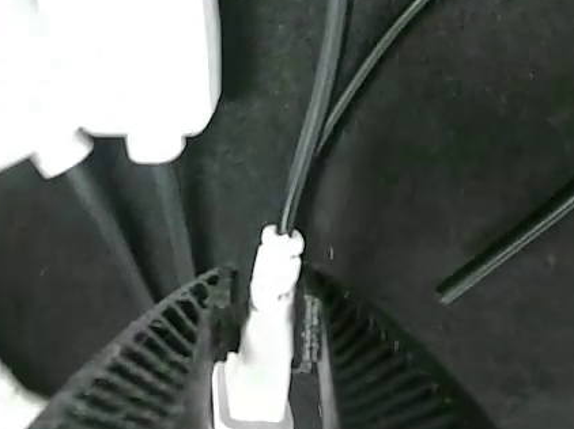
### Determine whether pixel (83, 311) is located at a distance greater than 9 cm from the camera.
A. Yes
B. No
A.

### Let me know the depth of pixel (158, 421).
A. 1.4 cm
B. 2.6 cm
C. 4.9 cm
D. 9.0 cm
D.

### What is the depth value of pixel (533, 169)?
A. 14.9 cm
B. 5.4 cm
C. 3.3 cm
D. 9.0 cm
A.

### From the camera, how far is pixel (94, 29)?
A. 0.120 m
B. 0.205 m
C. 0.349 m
A.

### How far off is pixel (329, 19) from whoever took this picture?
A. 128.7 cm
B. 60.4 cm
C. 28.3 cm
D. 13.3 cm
D.

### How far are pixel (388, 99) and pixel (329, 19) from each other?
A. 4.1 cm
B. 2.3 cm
B.

